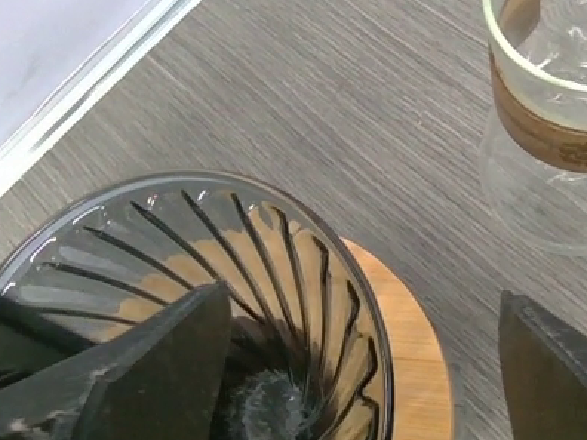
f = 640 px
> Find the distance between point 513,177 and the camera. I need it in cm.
roughly 29.6 cm
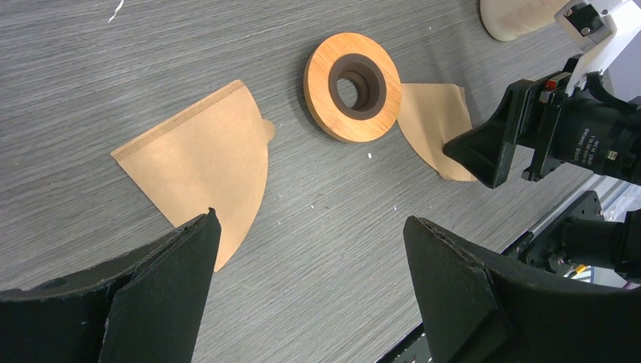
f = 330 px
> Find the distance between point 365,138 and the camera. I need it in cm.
roughly 30.0 cm
